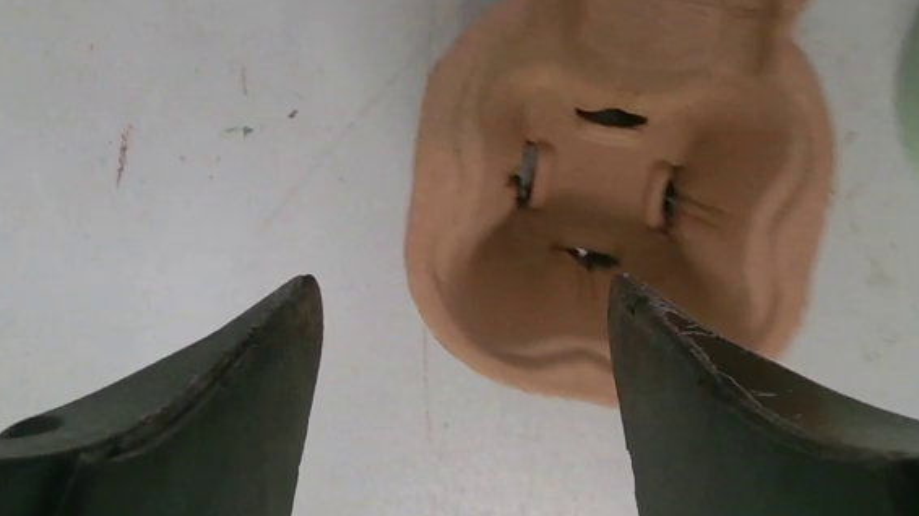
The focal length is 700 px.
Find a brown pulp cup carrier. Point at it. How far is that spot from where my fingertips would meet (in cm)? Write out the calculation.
Where the fingertips would meet: pixel (463, 292), depth ~ 14.9 cm
Brown pulp cup carrier: pixel (627, 150), depth ~ 21.4 cm
Ahead = object depth - fingertip depth = 21.4 - 14.9 = 6.5 cm
Right of the fingertips ~ 5.0 cm
Down from the fingertips ~ -3.6 cm
Total distance = sqrt(ahead**2 + right**2 + down**2) = sqrt(6.5**2 + 5.0**2 + (-3.6)**2) = 9.0 cm
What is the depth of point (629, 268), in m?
0.22
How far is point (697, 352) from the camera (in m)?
0.10
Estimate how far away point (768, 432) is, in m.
0.07
